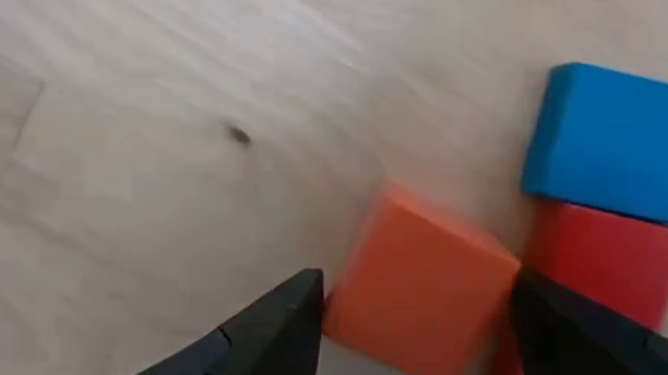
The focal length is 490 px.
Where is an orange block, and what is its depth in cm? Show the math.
Pixel: (417, 302)
Edge pixels: (352, 256), (493, 327)
Apparent size = √((493 - 352)² + (327 - 256)²) = 158 px
Physical size ≈ 3.1 cm
Depth = focal length · physical size / apparent size = 490 · 3.1 / 158 = 9.6 cm
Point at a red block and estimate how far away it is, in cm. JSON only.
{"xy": [612, 255], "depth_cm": 10.7}
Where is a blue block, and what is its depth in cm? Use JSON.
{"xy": [658, 151], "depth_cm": 10.3}
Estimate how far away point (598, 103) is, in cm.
10.2
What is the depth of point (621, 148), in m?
0.103
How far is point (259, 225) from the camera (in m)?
0.120
